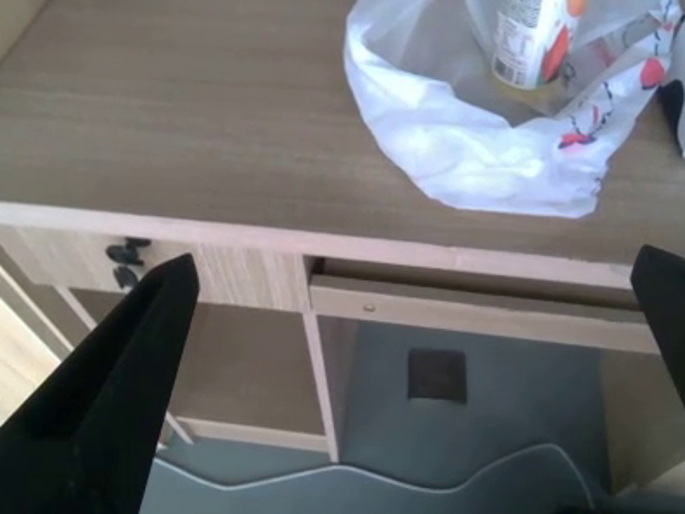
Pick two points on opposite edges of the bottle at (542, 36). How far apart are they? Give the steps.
Physical size ≈ 6.2 cm
Opposite edges: (495, 26), (570, 42)
Apparent size = √((570 − 495)² + (42 − 26)²) = 77 px
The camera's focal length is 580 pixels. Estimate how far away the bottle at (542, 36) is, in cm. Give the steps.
Depth = focal length × physical size / apparent size = 580 × 6.2 / 77 = 46.7 cm
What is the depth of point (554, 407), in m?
1.10
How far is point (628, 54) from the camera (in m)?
0.46
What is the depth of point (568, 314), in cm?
51.4
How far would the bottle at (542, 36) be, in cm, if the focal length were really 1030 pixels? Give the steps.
Depth = focal length × physical size / apparent size = 1030 × 6.2 / 77 = 82.9 cm
